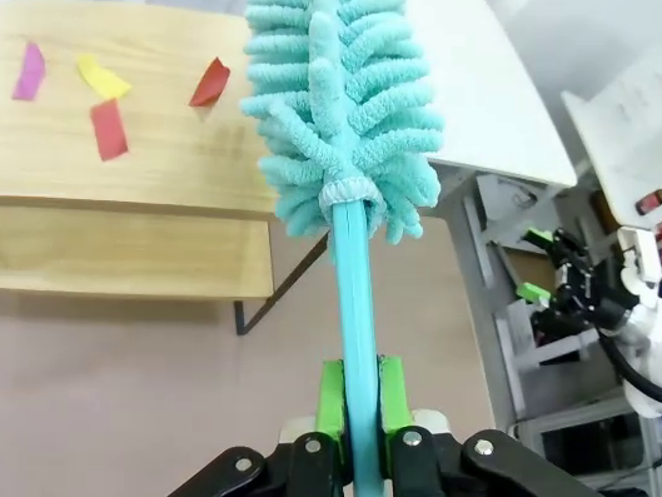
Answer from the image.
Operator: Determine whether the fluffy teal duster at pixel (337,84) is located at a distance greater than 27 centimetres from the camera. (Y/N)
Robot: N
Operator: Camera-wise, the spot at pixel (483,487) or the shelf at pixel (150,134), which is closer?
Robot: the spot at pixel (483,487)
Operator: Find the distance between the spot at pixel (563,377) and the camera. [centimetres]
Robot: around 207.8 centimetres
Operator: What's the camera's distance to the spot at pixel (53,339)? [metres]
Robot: around 0.491 metres
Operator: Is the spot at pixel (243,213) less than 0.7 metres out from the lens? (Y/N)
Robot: Y
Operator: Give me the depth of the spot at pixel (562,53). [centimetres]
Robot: around 152.9 centimetres
